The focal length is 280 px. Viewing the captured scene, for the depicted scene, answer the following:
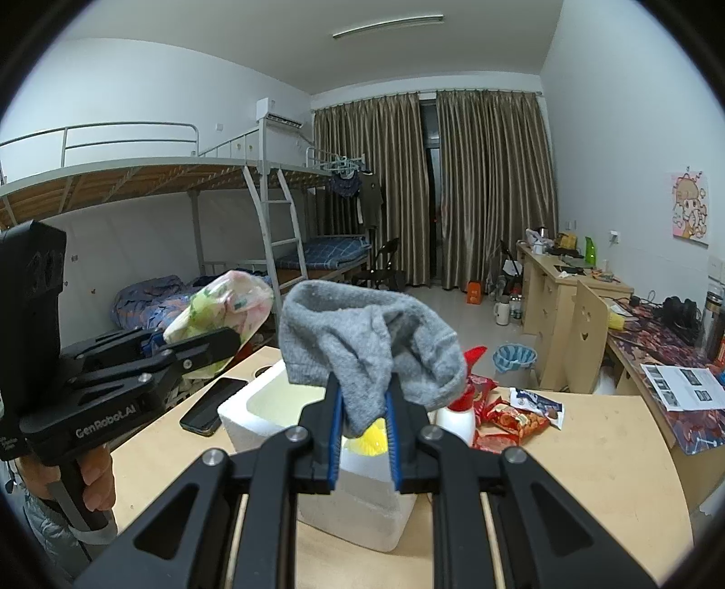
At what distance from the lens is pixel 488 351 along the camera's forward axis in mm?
1977

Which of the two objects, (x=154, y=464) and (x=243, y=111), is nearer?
(x=154, y=464)

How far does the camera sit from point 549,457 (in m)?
0.284

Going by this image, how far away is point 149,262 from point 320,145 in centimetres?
291.1

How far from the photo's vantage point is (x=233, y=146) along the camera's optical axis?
7.782 ft

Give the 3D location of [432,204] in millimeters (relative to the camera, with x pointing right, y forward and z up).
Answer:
(917, 3424, 1384)

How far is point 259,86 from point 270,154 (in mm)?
979

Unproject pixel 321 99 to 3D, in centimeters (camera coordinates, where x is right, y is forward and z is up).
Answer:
(-62.9, 330.3, 315.7)

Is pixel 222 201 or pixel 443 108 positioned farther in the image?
pixel 443 108

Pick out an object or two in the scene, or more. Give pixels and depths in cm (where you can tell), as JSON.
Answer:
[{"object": "light wooden table", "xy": [589, 462]}, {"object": "black phone", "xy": [211, 408], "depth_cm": 41.6}, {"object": "red cap", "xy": [463, 397]}, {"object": "tissue pack", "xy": [222, 308], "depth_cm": 15.6}, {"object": "grey sock", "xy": [367, 340], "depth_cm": 11.7}]

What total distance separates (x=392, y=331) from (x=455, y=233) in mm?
3457

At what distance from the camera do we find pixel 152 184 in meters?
1.405

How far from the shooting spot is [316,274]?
110.20 inches

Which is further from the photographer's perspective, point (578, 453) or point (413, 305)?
point (578, 453)

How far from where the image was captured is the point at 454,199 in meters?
3.101

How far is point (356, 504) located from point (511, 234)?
11.370ft

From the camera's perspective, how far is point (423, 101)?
284.5 cm

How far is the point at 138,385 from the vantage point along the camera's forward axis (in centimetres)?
8.1
